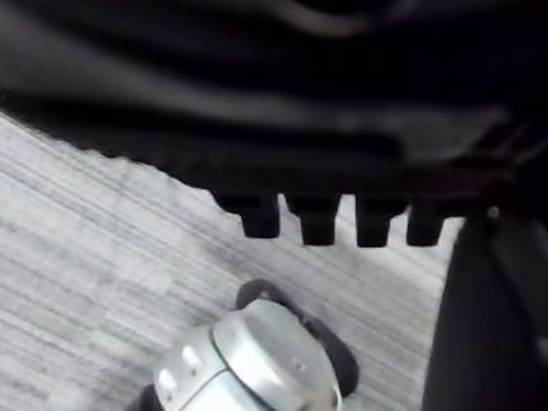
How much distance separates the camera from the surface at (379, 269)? 0.636 metres
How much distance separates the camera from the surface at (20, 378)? 0.572 metres
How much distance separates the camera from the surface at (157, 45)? 0.050 metres
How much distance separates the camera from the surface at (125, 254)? 0.598 metres
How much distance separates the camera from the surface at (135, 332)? 0.588 metres
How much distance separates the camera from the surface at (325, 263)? 0.624 metres
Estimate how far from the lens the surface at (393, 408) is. 0.616 metres
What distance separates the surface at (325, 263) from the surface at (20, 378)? 0.387 metres
